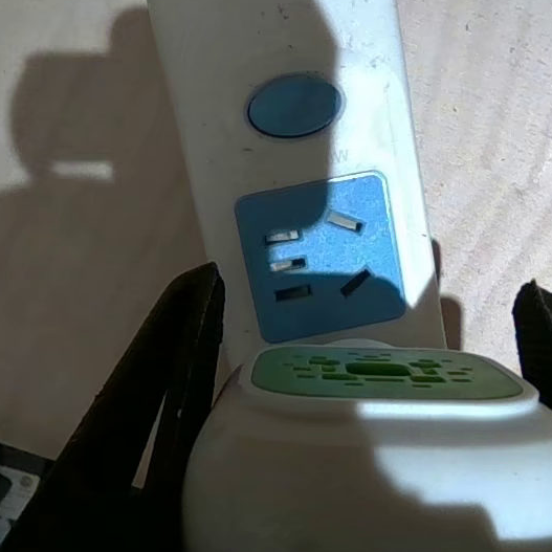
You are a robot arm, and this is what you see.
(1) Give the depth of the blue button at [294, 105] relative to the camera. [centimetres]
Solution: 13.7 centimetres
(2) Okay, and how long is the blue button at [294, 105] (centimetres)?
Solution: 1.9 centimetres
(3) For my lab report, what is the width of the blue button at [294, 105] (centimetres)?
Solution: 1.2 centimetres
